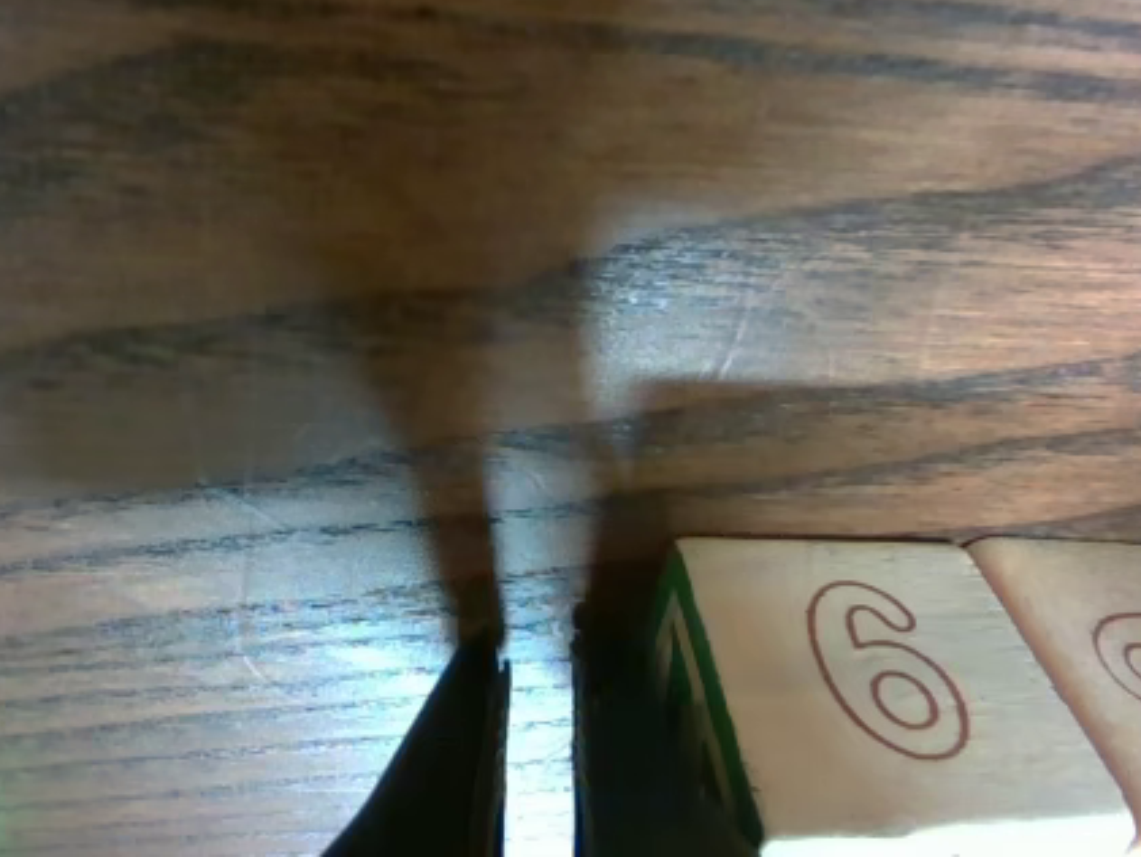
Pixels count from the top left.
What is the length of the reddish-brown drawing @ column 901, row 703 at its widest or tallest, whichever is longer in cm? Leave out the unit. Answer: 1.7
